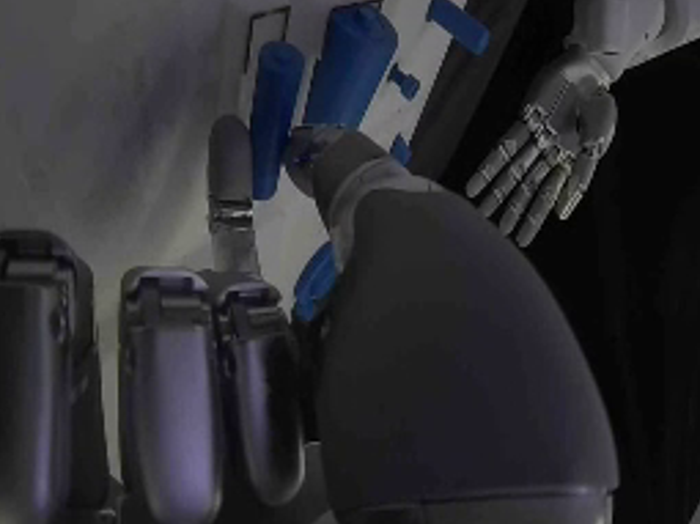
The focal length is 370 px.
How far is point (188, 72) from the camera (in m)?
0.119
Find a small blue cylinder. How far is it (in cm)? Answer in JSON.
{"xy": [360, 42], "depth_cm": 13.2}
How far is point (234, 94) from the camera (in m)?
0.133
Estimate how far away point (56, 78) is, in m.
0.083
